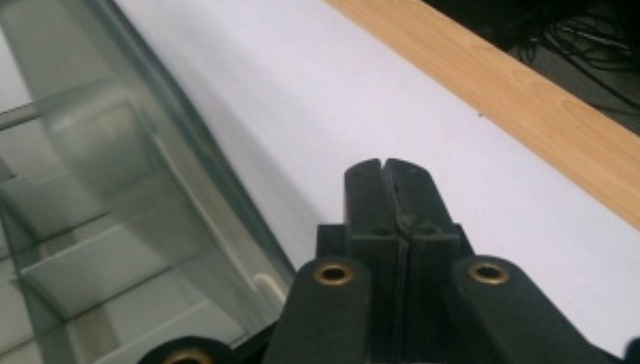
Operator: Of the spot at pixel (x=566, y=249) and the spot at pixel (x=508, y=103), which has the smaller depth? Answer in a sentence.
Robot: The closer one is the spot at pixel (x=566, y=249).
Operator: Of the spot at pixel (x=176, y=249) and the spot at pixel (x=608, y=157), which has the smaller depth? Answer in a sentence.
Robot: The closer one is the spot at pixel (x=176, y=249).
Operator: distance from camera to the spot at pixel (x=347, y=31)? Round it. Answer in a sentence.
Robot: It's 36 cm away.
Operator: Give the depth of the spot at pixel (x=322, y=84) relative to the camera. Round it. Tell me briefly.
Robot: 32 cm or so.
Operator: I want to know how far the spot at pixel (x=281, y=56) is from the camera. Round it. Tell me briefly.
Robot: 34 cm.
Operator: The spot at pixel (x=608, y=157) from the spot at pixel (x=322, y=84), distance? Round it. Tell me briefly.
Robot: About 20 cm.
